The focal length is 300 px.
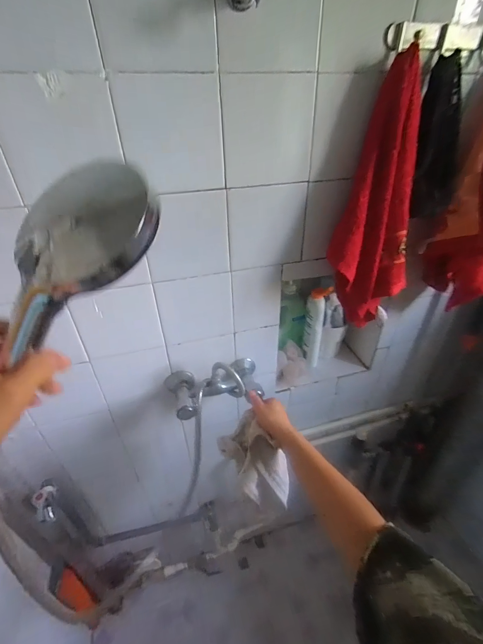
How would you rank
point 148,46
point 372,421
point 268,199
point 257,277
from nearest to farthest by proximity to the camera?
point 148,46 → point 268,199 → point 257,277 → point 372,421

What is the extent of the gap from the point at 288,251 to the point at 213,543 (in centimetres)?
108.6

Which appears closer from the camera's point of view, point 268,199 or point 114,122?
point 114,122

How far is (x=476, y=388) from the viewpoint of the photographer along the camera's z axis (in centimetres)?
89.2

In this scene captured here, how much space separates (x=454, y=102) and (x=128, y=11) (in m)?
0.485

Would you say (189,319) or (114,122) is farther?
(189,319)

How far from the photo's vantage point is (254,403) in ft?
1.933

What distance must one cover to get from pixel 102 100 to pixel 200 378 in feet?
1.723

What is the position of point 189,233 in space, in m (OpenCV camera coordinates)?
(-0.091, -0.156, 0.535)

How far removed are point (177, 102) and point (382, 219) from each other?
1.232 ft

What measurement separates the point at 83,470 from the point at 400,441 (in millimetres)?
1013

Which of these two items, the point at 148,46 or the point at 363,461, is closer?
the point at 148,46

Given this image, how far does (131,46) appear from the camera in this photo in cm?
38.4

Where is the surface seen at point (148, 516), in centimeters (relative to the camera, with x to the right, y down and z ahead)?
(-27.1, 56.3, 87.9)

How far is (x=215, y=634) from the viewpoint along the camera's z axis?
41.91 inches

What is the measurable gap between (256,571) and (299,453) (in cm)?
100.0

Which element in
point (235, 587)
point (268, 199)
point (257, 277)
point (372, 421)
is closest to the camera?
point (268, 199)

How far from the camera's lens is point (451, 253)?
2.118 ft

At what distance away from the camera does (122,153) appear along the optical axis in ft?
1.440

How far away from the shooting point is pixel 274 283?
24.66 inches

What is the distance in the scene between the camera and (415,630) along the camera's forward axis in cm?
26.7

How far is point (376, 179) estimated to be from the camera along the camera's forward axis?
0.501 meters

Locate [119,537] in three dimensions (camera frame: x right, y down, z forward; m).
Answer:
(-0.362, 0.637, 0.896)
